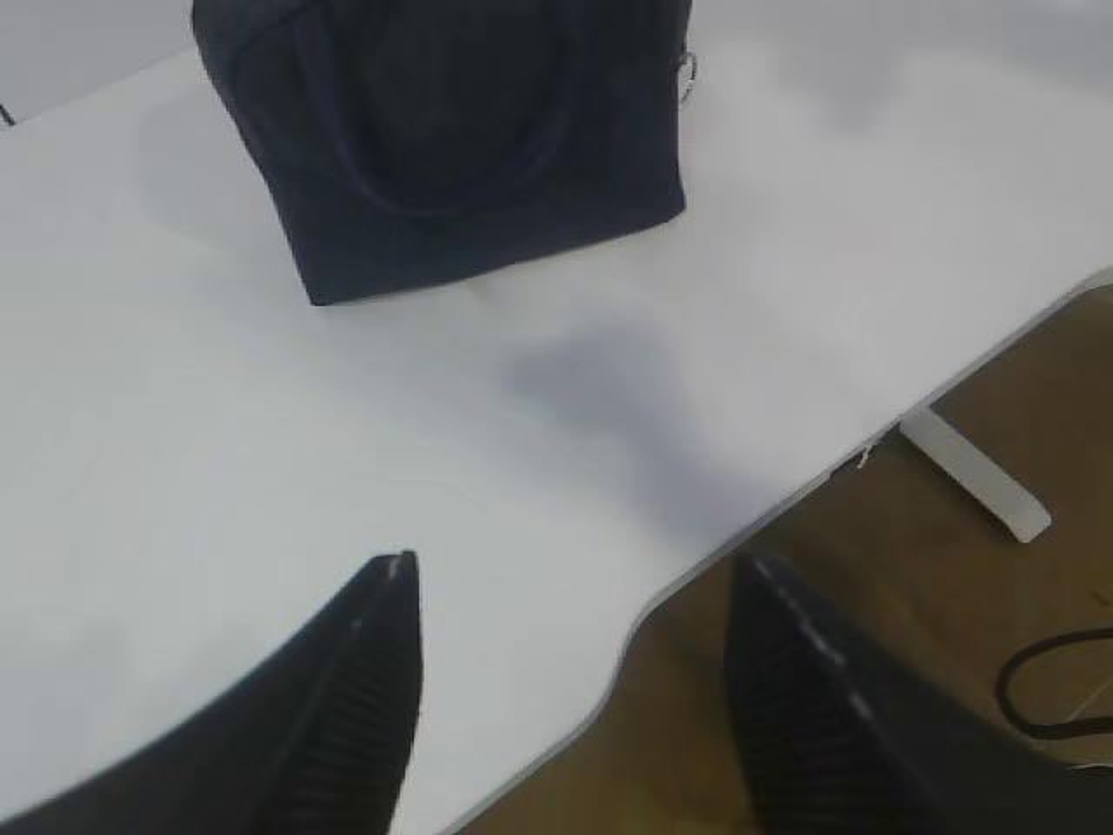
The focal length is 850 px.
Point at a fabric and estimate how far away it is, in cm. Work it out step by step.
Pixel: (435, 140)
Edge pixels: (251, 152), (675, 152)
Apparent size = 675 - 251 = 424 px
Physical size ≈ 21.8 cm
Depth = focal length * physical size / apparent size = 850 * 21.8 / 424 = 43.7 cm
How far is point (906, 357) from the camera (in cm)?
43.4
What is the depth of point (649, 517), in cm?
39.6
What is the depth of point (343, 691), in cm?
8.6
